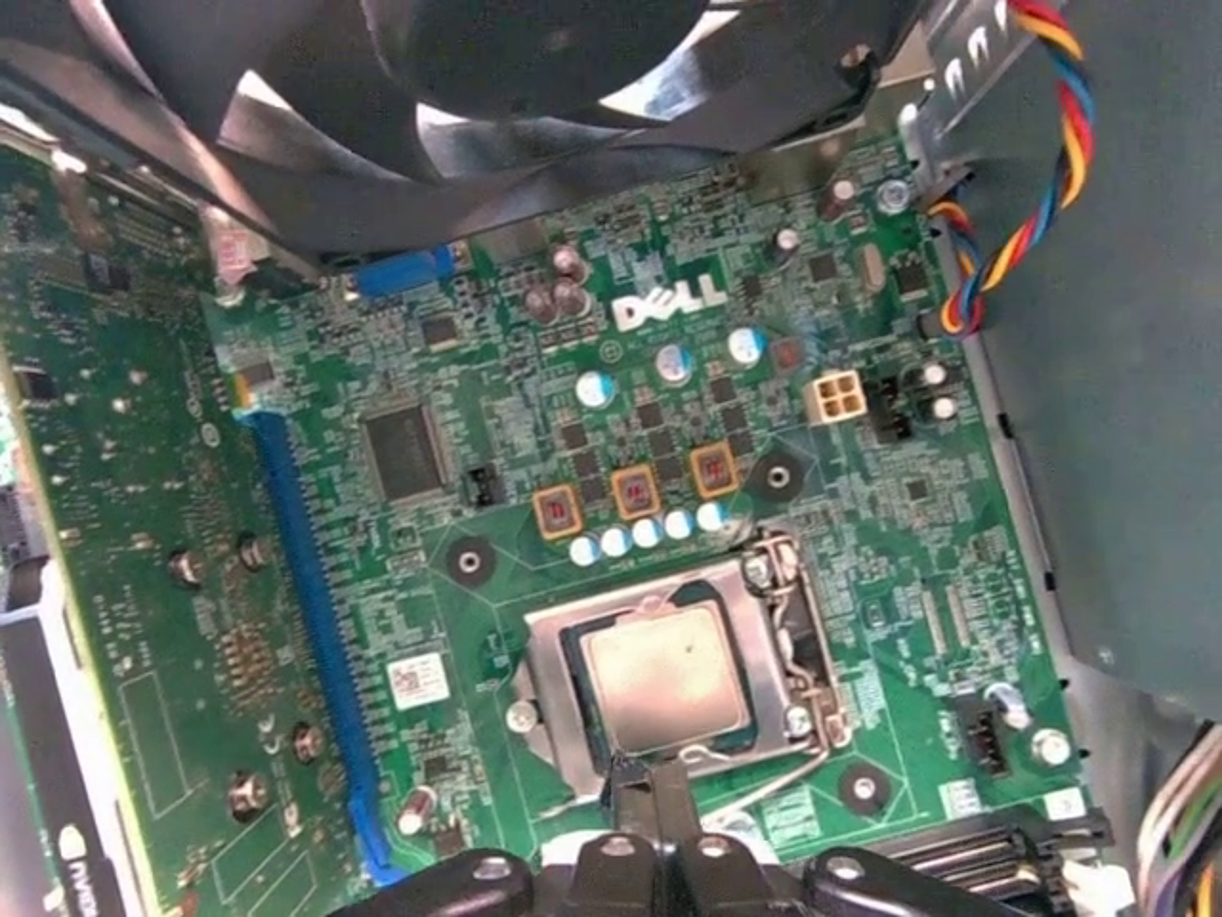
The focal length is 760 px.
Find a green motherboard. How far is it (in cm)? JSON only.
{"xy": [524, 444], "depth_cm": 18.0}
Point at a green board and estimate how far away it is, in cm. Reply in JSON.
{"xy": [902, 524], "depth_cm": 17.6}
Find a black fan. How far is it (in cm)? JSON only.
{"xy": [417, 123], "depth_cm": 10.4}
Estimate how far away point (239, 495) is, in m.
0.16
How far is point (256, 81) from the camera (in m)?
0.10
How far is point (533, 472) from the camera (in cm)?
17.9
